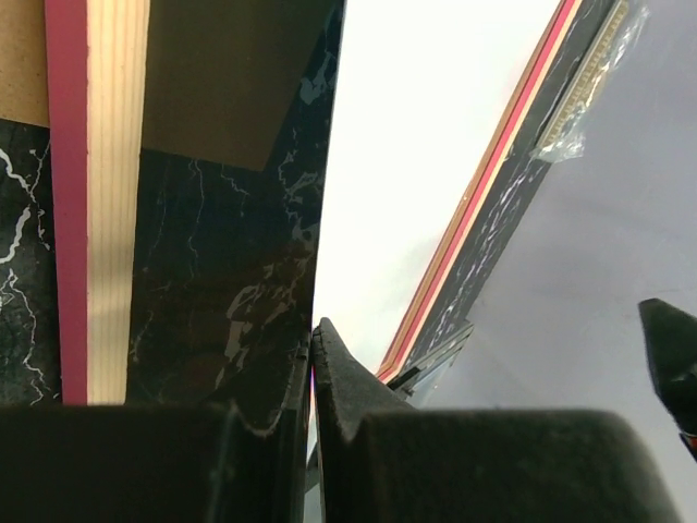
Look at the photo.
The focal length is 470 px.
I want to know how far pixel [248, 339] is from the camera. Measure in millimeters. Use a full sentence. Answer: The depth of pixel [248, 339] is 260 mm.
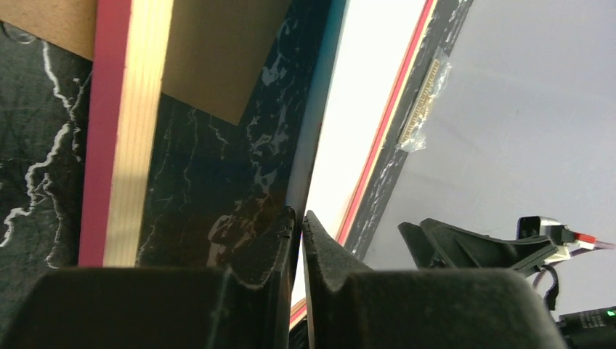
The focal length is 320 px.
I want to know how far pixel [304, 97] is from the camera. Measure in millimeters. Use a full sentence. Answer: The depth of pixel [304, 97] is 245 mm.
